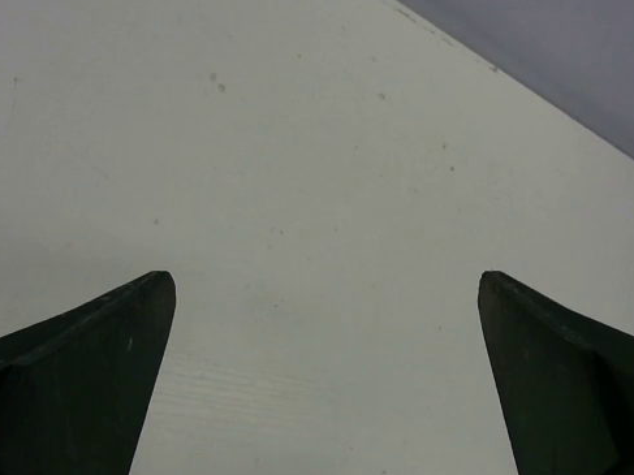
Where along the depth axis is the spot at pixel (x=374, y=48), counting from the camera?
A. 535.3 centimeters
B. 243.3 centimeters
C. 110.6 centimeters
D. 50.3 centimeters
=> D. 50.3 centimeters
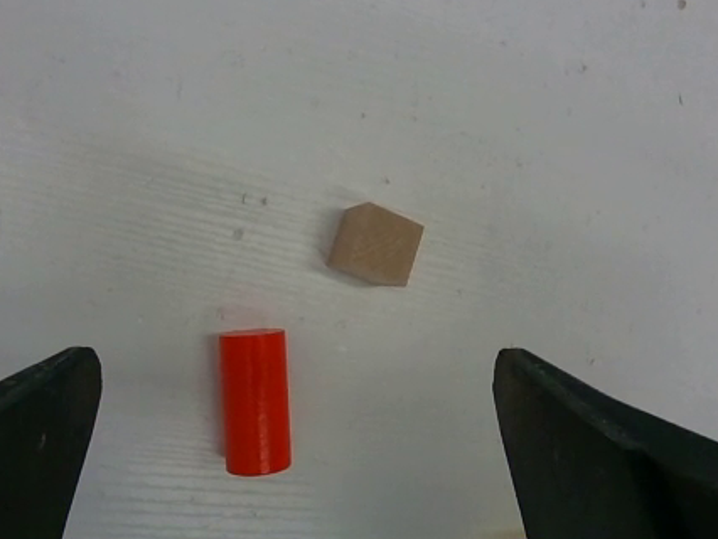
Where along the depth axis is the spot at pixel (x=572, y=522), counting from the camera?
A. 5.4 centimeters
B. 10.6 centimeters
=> B. 10.6 centimeters
